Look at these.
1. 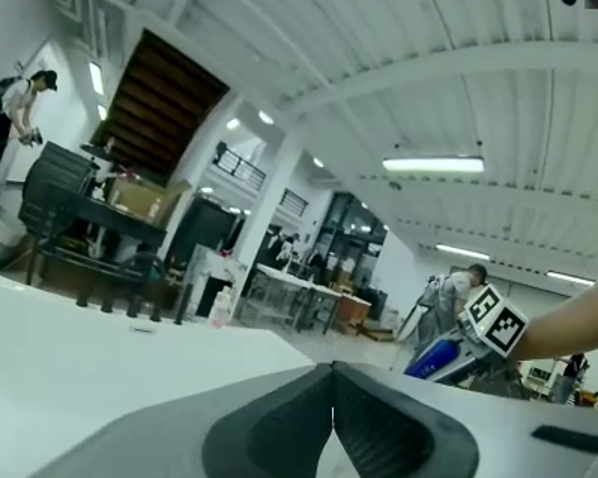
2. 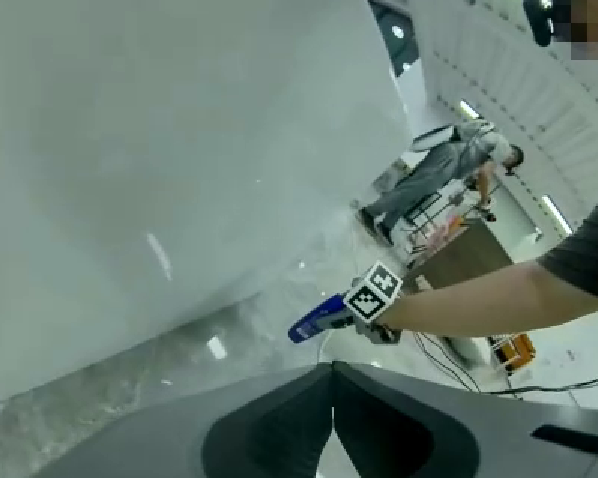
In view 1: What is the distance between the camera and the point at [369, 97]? ~212cm
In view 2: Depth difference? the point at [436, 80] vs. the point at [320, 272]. ~313cm
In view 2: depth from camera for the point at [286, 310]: ~74cm
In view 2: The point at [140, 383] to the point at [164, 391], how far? ~5cm
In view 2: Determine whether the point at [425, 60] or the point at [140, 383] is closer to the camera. The point at [140, 383]
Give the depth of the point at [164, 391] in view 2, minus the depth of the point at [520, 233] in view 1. -256cm
